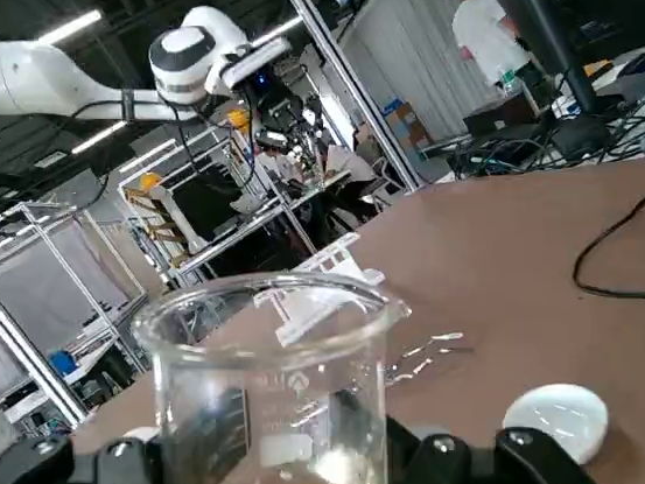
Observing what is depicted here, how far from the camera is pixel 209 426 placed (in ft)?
0.303

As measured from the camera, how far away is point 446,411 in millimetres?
410

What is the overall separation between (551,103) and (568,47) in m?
0.168

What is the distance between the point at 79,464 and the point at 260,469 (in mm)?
41

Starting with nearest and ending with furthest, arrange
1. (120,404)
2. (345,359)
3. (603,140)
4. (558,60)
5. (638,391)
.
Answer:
1. (345,359)
2. (638,391)
3. (603,140)
4. (558,60)
5. (120,404)

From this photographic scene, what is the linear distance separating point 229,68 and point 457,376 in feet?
1.690

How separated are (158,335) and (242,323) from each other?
0.032m

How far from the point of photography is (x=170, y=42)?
68.3 cm

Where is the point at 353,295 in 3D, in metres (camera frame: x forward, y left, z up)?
(0.124, -0.009, -0.015)

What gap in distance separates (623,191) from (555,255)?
0.487 feet

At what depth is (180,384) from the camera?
3.64 inches

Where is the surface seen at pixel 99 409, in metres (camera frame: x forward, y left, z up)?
(1.196, 0.591, -0.446)

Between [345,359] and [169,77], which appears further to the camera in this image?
[169,77]

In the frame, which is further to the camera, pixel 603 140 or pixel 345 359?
pixel 603 140

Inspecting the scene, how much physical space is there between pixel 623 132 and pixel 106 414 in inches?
49.96

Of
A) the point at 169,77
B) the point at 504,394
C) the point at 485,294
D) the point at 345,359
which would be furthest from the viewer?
the point at 169,77

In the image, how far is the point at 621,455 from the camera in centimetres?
28.1

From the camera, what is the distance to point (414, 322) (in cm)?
60.0

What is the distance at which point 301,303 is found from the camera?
13.1 cm

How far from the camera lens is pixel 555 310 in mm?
448

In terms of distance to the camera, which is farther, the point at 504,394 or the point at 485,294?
the point at 485,294

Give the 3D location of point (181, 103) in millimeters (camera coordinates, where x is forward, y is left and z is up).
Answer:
(728, 230, 226)

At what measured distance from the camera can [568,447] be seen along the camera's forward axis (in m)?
0.284
